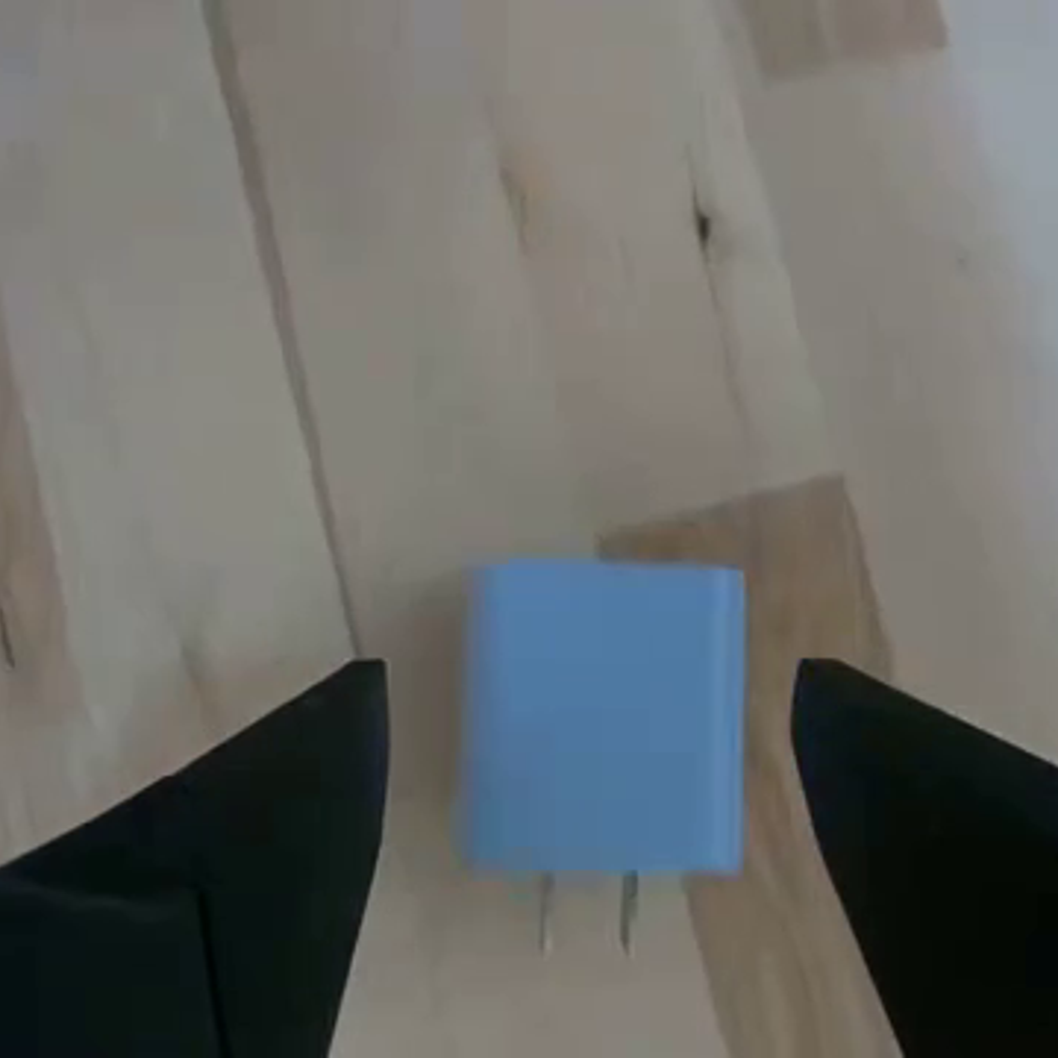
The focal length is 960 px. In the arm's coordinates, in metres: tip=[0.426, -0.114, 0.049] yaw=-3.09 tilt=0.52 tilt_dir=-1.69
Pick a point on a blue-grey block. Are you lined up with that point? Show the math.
Blue-grey block: at (603, 721)
Going straight down, the gripper lands at: (565, 703)
Gap right in the image ≈ 0.006 m
Gap up in the image ≈ -0.002 m
Image right, in the arm's axes = (cos(yaw), sin(yaw)) = (cos(-3.09), sin(-3.09)) = (-0.999, -0.052)
Image up, in the arm's axes = (-sin(yaw), cos(yaw)) = (0.052, -0.999)
Move = gap right × image right + gap up × image up = 0.006 × (-0.999, -0.052) + (-0.002) × (0.052, -0.999) = (-0.006, 0.002) m
New position = tip + move = (0.426, -0.114) + (-0.006, 0.002) = (0.420, -0.112) m
Length of the move = √((-0.006)² + 0.002²) = 0.006 m
Lined up (within 0.02 m)? 0.006 < 0.02, so yes
